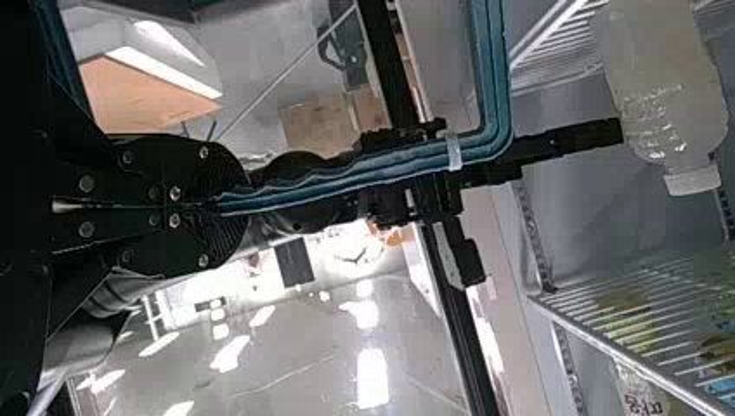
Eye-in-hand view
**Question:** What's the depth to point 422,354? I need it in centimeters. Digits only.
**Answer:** 76.6

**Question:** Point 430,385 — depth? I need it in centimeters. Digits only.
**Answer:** 76.3

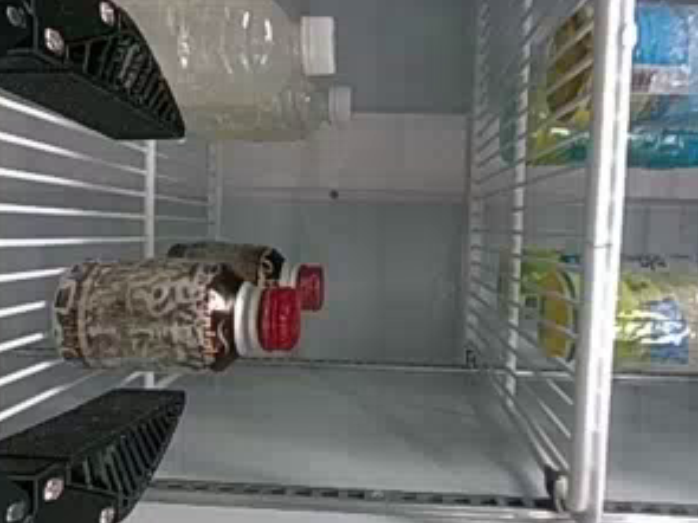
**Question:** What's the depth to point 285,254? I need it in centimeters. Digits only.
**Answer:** 58.1

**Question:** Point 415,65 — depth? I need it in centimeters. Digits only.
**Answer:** 54.9

